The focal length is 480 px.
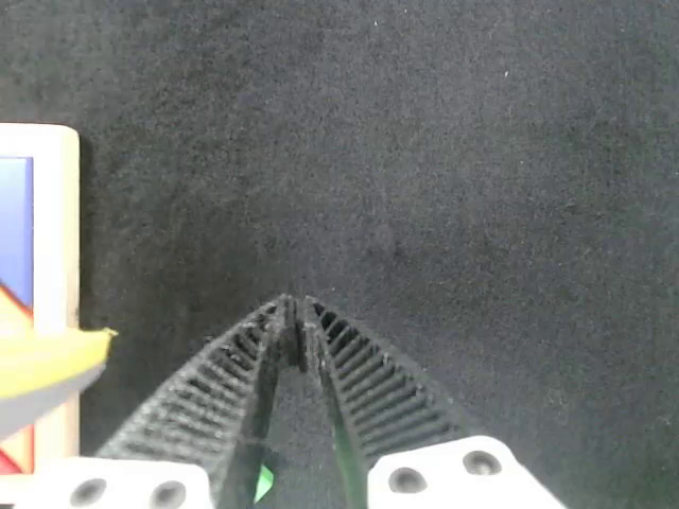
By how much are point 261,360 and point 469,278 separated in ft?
0.295

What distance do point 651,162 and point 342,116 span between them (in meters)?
0.110

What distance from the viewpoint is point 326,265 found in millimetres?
164

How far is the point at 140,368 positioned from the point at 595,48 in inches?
7.52

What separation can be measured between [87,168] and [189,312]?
5.9cm

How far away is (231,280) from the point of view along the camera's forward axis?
0.534ft

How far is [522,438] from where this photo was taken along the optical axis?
0.167 m

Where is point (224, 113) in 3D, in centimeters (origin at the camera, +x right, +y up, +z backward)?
(-3.7, 4.5, -16.3)

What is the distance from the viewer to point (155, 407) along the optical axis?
8.9 cm

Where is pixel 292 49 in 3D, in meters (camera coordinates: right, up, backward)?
(-0.014, 0.067, -0.165)

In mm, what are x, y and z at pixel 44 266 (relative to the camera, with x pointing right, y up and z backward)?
(-92, -6, -154)

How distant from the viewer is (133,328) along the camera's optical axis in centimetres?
16.1

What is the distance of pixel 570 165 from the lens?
16.8 centimetres

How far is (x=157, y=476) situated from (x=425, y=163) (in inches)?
5.01

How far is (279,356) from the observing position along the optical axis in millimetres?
118

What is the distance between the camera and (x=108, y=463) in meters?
0.076

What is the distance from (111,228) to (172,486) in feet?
0.360

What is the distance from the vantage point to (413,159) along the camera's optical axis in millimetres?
166
